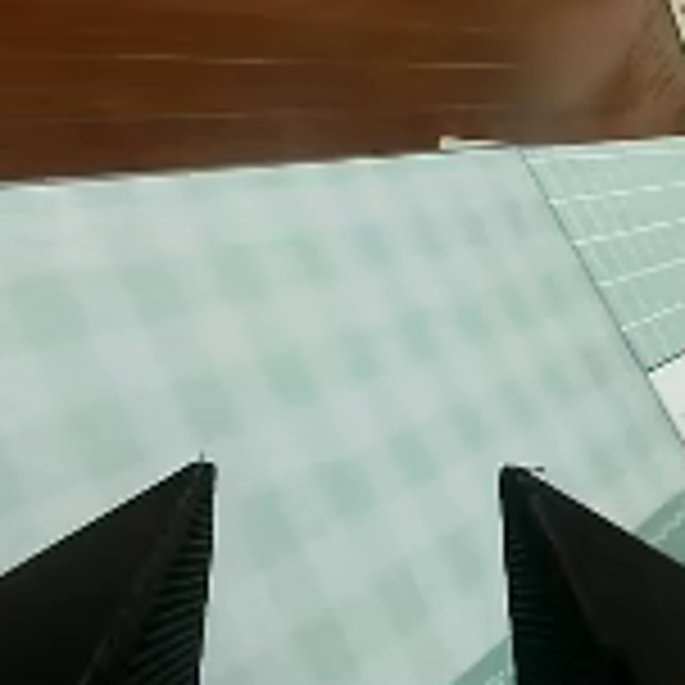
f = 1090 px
farther object (the surface at column 124, row 446 | the surface at column 469, row 446): the surface at column 469, row 446
line length the surface at column 188, row 179 to the surface at column 124, row 446: 8.6 inches
distance camera to the surface at column 61, row 269: 24.3 inches
sensor-to-surface at column 592, row 174 distance: 48.1 inches
